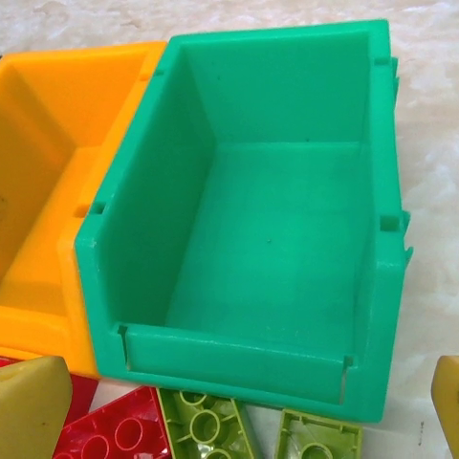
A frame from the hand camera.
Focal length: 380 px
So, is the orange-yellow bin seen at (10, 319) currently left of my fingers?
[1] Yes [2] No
1
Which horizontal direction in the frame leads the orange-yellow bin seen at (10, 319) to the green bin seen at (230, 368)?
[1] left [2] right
2
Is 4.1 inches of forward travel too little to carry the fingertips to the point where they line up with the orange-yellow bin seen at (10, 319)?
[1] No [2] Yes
1
